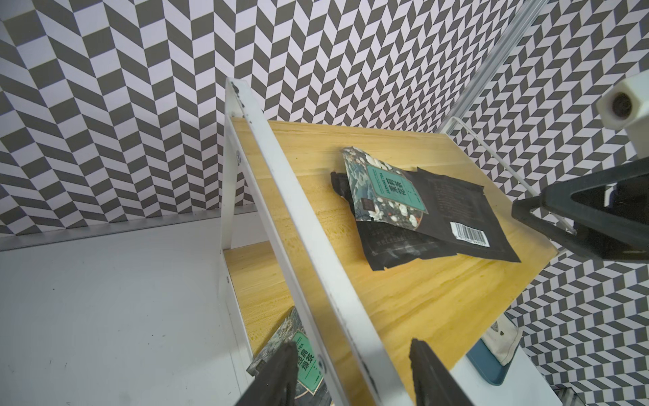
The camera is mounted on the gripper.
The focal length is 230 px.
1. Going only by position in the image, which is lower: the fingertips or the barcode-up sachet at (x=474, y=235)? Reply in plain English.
The fingertips are lower in the image.
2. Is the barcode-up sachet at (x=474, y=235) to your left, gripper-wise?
no
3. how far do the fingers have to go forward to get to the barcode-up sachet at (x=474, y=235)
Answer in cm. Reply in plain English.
The gripper's remaining advance to be level with the barcode-up sachet at (x=474, y=235) is 10.4 centimeters.
